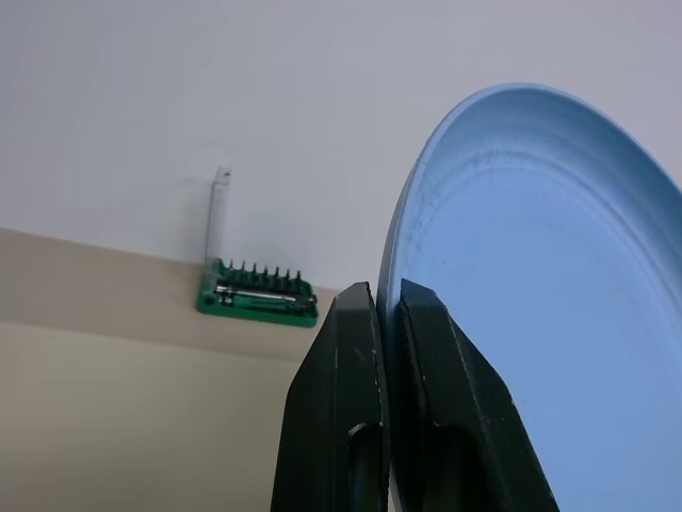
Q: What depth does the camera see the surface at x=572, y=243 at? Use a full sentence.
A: The distance from the camera to the surface at x=572, y=243 is 0.172 meters.
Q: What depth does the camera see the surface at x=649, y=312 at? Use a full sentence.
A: The distance from the camera to the surface at x=649, y=312 is 0.188 meters.
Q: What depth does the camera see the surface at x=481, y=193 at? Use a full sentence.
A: The distance from the camera to the surface at x=481, y=193 is 0.148 meters.
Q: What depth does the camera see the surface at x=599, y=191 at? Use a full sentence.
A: The distance from the camera to the surface at x=599, y=191 is 0.186 meters.
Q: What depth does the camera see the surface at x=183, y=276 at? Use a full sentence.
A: The distance from the camera to the surface at x=183, y=276 is 0.583 meters.
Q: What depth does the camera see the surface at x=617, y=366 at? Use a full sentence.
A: The distance from the camera to the surface at x=617, y=366 is 0.164 meters.
